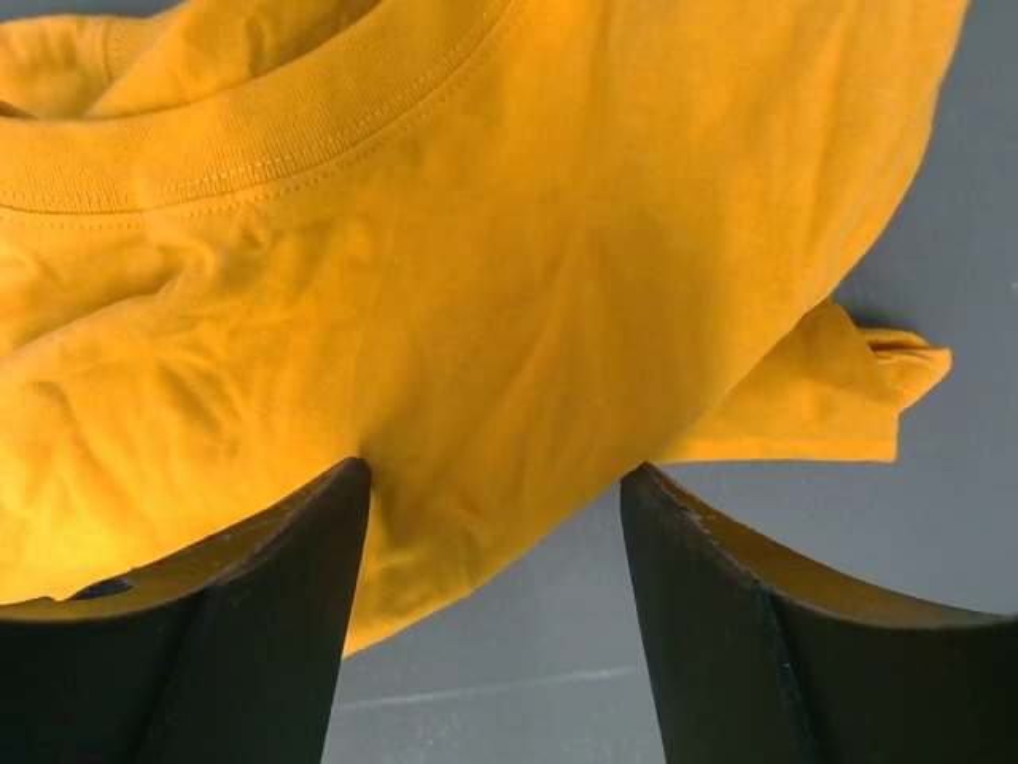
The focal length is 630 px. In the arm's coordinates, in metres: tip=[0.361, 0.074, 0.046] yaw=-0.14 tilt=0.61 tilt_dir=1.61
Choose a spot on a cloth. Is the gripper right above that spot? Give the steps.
Cloth: at (503, 250)
Spot straight below the gripper: (493, 471)
Gap right in the image ~ 0.001 m
Gap up in the image ~ 0.051 m
Image right, in the arm's axes = (cos(yaw), sin(yaw)) = (cos(-0.14), sin(-0.14)) = (0.990, -0.140)
Image up, in the arm's axes = (-sin(yaw), cos(yaw)) = (0.140, 0.990)
Move = gap right * image right + gap up * image up = 0.001 * (0.990, -0.140) + 0.051 * (0.140, 0.990) = (0.008, 0.050) m
New position = tip + move = (0.361, 0.074) + (0.008, 0.050) = (0.369, 0.124) m
Distance to move = sqrt(0.008**2 + 0.050**2) = 0.051 m
Lined up (within 0.02 m)? 0.051 >= 0.02, so no
